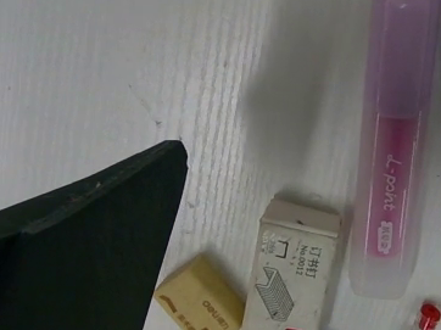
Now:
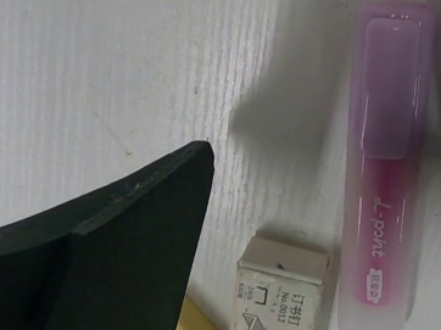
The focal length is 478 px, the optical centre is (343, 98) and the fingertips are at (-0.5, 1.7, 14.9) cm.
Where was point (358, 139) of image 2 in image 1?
[373, 103]
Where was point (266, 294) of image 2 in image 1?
[286, 247]
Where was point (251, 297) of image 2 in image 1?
[272, 251]
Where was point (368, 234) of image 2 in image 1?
[380, 189]
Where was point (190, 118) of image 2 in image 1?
[219, 89]
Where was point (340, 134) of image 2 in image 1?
[351, 103]
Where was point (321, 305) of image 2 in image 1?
[335, 258]
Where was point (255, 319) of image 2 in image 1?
[275, 272]
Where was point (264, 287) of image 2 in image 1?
[285, 241]
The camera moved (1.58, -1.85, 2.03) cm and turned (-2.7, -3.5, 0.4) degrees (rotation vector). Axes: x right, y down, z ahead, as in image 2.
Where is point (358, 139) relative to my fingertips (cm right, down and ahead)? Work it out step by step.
Same point in image 1: (373, 103)
Lens distortion: small
Corrected for the turn = (373, 103) rotated by (2.7, 3.5, -0.4) degrees = (402, 80)
Disparity in y = 80 - 139 = -59 px
Pixels from centre = 80 - 98 = -18 px
Depth = (focal length * move down - pixels from centre * move ahead) / disparity = (478 * (-1.85) - (-18) * 2.03) / (-59) = (-884.3 - (-36.54)) / (-59) = -847.76 / (-59) = 14.4 cm
Right of the camera = (x - centre x) * depth / focal length = (358 - 343) * 14.4 / 478 = 0.5 cm
Down from the camera = (y - centre y) * depth / focal length = (139 - 98) * 14.4 / 478 = 1.2 cm
From the fingertips = (right, down, depth) - fingertips = (0.5, 1.2, 14.4) - (-0.5, 1.7, 14.9) = (1.0, -0.5, -0.5) cm
Between the fingers? yes
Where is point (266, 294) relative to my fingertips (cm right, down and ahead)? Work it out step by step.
Same point in image 1: (286, 247)
Lens distortion: small
Corrected for the turn = (286, 247) rotated by (2.7, 3.5, -0.4) degrees = (317, 222)
Disparity in y = 222 - 294 = -72 px
Pixels from centre = 222 - 98 = 124 px
Depth = (focal length * move down - pixels from centre * move ahead) / disparity = (478 * (-1.85) - 124 * 2.03) / (-72) = (-884.3 - 251.72) / (-72) = -1136.02 / (-72) = 15.8 cm
Right of the camera = (x - centre x) * depth / focal length = (266 - 343) * 15.8 / 478 = -2.5 cm
Down from the camera = (y - centre y) * depth / focal length = (294 - 98) * 15.8 / 478 = 6.5 cm
From the fingertips = (right, down, depth) - fingertips = (-2.5, 6.5, 15.8) - (-0.5, 1.7, 14.9) = (-2.0, 4.8, 0.9) cm
Between the fingers? no
